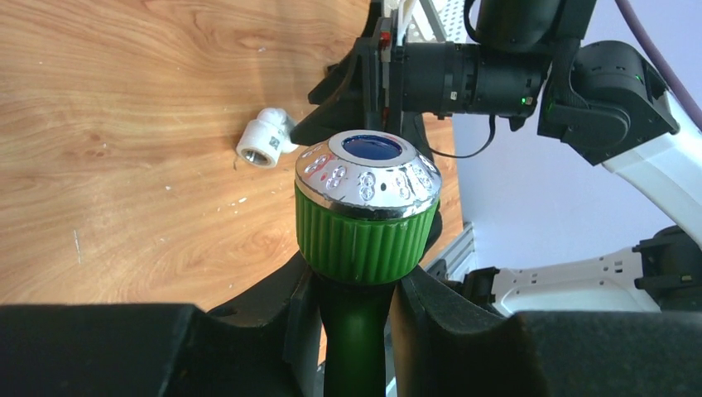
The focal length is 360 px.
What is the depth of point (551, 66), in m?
0.253
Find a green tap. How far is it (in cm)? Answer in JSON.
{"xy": [367, 223], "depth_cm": 8.4}
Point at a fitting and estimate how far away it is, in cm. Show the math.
Pixel: (265, 141)
Opposite edges: (246, 160), (291, 118)
Size in pixels = √((291 - 246)² + (160 - 118)²) = 62 px
Physical size ≈ 5.7 cm
Distance = focal length · physical size / size in pixels = 360 · 5.7 / 62 = 33.1 cm
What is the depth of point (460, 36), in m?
0.623
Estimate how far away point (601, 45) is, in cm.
26.7
